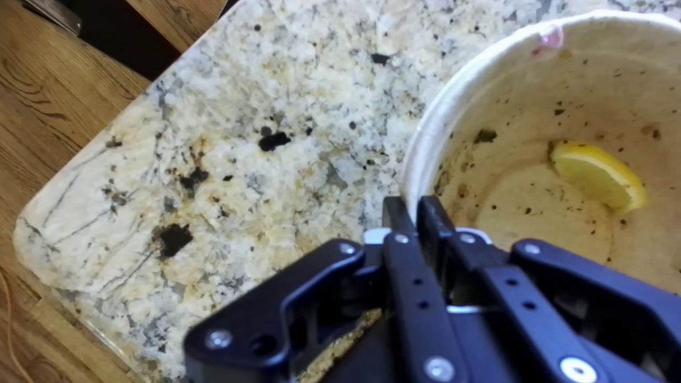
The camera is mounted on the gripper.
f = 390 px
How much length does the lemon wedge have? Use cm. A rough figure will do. approximately 6 cm
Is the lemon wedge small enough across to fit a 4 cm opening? yes
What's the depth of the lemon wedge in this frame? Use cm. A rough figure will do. approximately 21 cm
